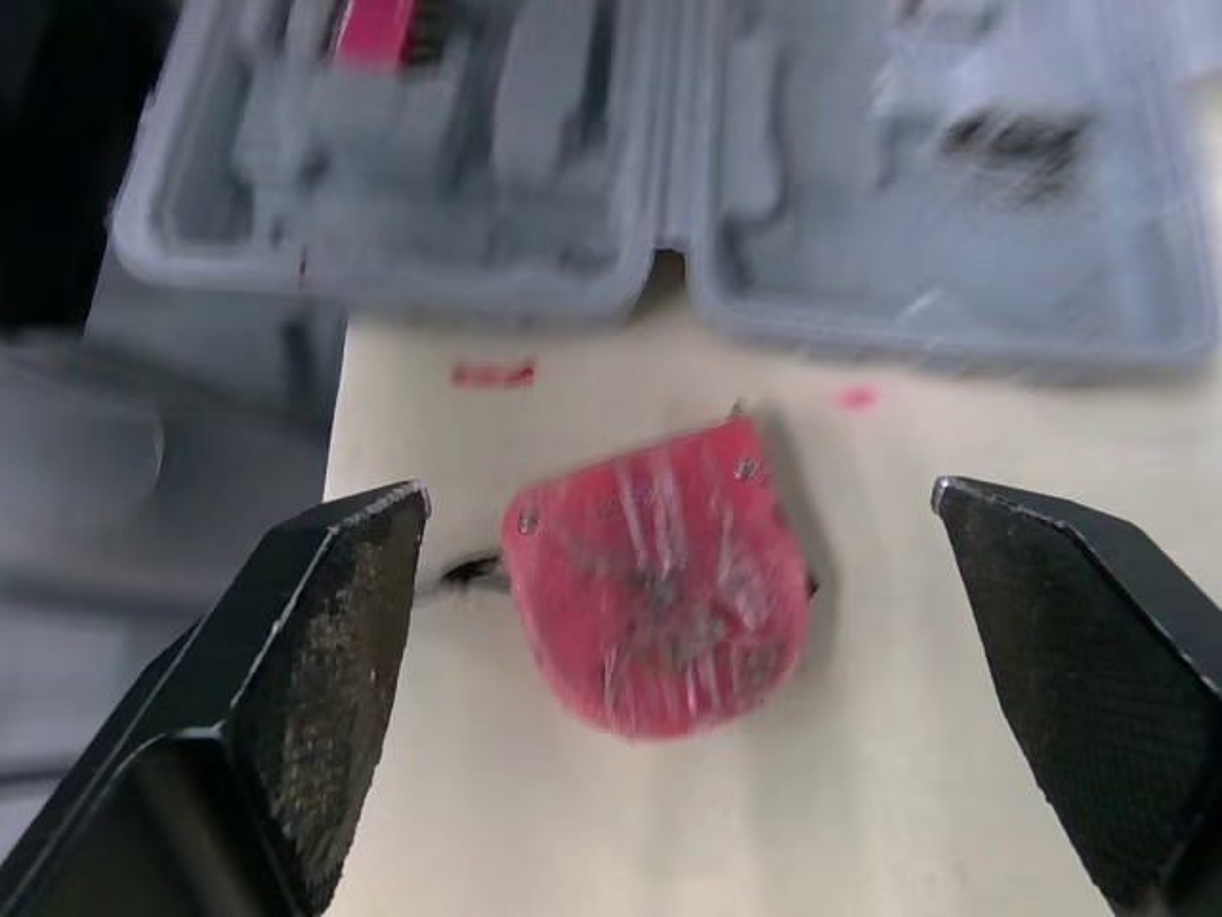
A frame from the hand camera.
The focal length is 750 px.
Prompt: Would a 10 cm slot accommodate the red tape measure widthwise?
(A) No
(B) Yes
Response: (B) Yes

